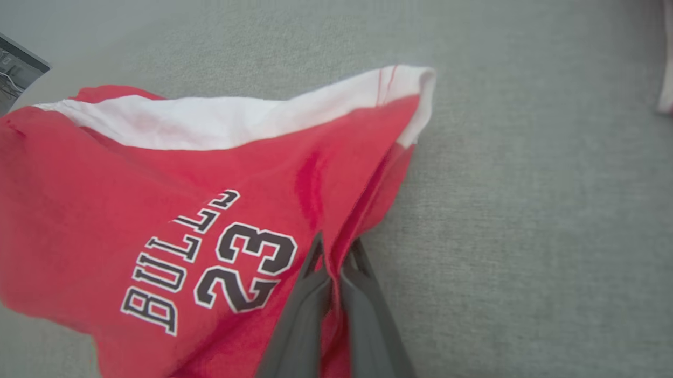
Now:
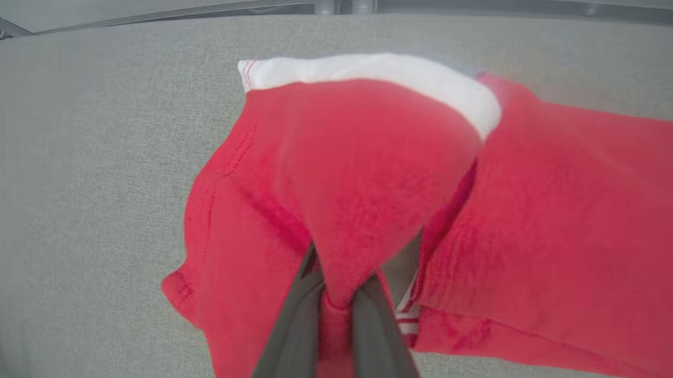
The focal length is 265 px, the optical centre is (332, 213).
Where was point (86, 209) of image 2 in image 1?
hidden
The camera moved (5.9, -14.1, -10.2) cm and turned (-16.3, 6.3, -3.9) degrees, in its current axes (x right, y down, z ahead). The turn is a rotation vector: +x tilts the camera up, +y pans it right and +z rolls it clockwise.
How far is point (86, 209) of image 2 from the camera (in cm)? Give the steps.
In image 1: hidden, so can't triangulate
Depth by eye ≈ 28.0 cm
